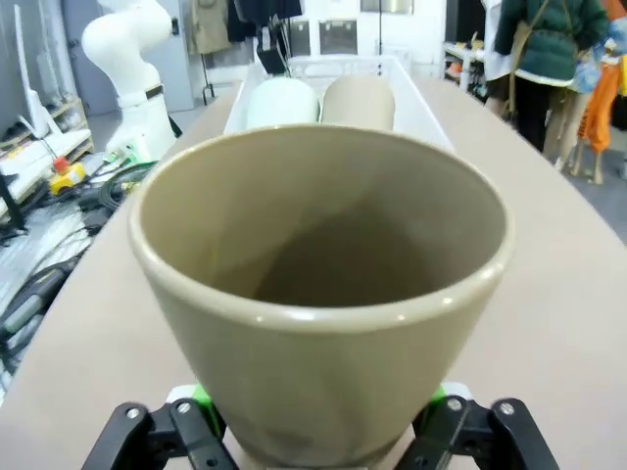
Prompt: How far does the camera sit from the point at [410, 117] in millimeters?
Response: 397 millimetres

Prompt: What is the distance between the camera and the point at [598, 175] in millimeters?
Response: 2045 millimetres

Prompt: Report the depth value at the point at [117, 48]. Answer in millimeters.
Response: 571 millimetres

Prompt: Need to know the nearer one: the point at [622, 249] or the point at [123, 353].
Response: the point at [123, 353]

